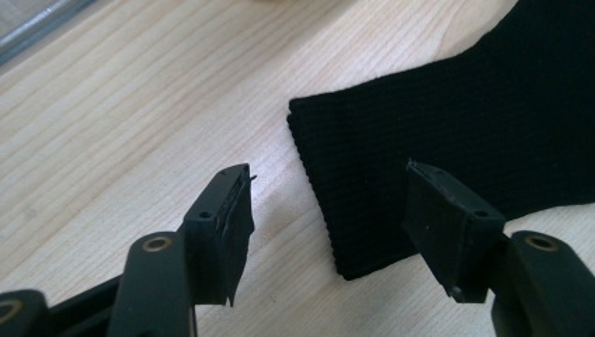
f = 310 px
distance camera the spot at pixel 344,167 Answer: 136 mm from the camera.
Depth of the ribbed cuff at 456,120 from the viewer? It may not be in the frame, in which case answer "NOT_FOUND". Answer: It's about 139 mm away.
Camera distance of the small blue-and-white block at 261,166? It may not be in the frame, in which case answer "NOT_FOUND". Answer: NOT_FOUND
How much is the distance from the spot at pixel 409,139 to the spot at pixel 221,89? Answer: Around 91 mm, point to point.
